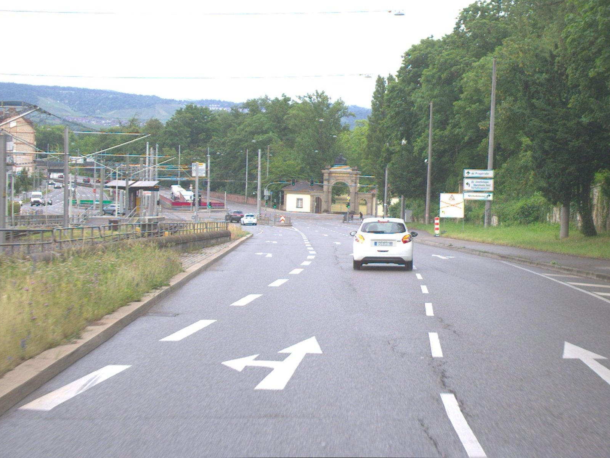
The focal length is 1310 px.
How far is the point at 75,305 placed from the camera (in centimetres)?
1477

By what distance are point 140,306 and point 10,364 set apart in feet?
29.1

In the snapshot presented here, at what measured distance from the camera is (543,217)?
7731cm

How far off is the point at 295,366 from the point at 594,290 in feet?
54.7

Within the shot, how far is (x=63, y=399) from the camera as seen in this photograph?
11.0 meters

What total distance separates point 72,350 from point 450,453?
6.26 metres

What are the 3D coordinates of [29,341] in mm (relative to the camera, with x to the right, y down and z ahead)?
(-2656, 1072, 12618)

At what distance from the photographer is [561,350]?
15.7 meters

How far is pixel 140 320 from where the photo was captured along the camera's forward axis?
17998mm

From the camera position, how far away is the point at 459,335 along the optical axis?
1732 centimetres

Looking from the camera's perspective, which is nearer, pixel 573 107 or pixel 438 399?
pixel 438 399

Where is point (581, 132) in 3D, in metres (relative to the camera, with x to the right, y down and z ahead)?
(11.27, -3.91, 53.01)

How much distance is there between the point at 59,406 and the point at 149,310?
899 cm

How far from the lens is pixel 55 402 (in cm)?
1106

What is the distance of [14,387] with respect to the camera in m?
10.9

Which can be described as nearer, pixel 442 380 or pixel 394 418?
pixel 394 418

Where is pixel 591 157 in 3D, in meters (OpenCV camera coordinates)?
(11.78, -2.93, 53.60)

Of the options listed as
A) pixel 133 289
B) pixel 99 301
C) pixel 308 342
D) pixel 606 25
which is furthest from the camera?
pixel 606 25

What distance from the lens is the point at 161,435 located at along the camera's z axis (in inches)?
363

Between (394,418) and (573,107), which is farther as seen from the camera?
(573,107)

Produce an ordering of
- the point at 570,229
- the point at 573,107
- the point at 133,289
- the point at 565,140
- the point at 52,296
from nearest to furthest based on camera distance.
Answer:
the point at 52,296 → the point at 133,289 → the point at 565,140 → the point at 573,107 → the point at 570,229

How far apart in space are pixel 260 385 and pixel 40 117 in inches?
1371

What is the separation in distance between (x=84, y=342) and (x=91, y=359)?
36 cm
